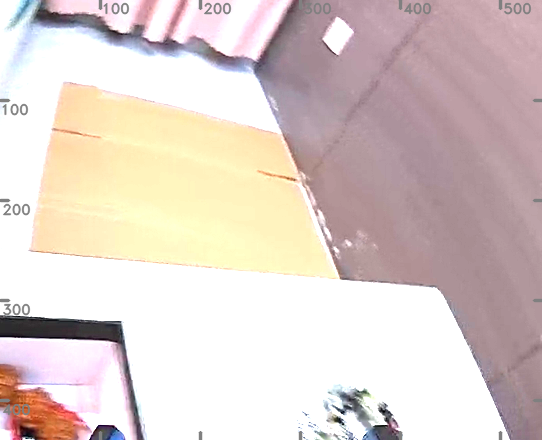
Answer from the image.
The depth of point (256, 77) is 1.76 m.
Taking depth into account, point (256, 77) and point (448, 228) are 1.11 m apart.
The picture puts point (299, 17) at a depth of 1.55 m.
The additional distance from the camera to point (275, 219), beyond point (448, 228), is 0.30 m.
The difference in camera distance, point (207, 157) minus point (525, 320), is 0.55 m.
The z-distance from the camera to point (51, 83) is 1.18 m.
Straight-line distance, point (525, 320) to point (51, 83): 1.24 m.
